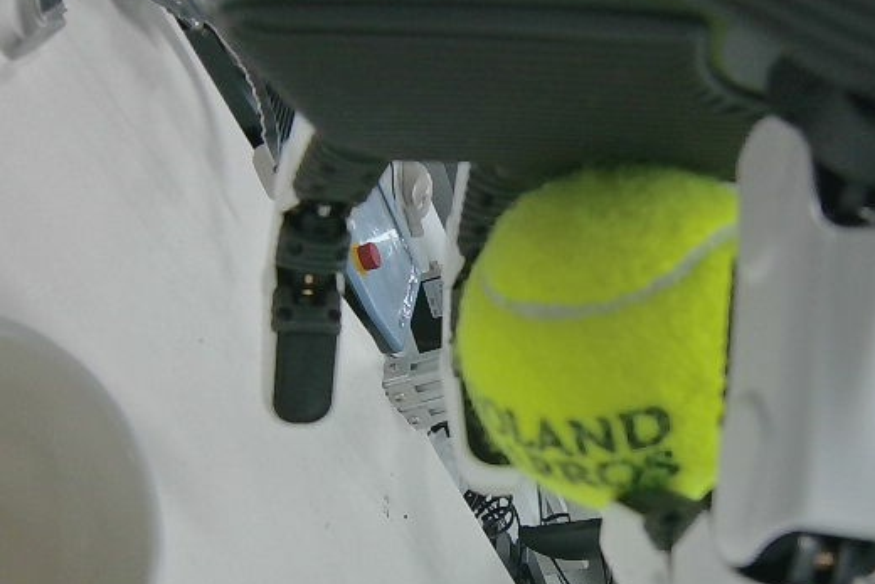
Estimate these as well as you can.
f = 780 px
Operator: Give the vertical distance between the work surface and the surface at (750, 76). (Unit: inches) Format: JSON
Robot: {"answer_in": 9.9}
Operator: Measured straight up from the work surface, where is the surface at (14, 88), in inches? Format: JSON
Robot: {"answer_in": 0.0}
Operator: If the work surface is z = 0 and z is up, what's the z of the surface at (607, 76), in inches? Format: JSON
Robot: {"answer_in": 9.4}
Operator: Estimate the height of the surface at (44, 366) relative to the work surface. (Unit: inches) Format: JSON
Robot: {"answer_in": 2.7}
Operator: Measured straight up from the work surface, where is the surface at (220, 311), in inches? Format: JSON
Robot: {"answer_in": 0.0}
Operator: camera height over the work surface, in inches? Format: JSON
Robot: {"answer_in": 9.3}
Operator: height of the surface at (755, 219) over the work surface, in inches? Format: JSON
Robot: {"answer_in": 9.8}
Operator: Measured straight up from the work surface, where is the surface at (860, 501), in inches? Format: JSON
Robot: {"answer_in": 9.9}
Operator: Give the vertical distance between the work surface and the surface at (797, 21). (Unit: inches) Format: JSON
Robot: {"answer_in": 9.9}
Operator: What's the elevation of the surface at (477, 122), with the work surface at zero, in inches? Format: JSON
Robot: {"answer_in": 8.7}
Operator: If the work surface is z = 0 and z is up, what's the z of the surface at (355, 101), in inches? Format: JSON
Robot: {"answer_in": 8.2}
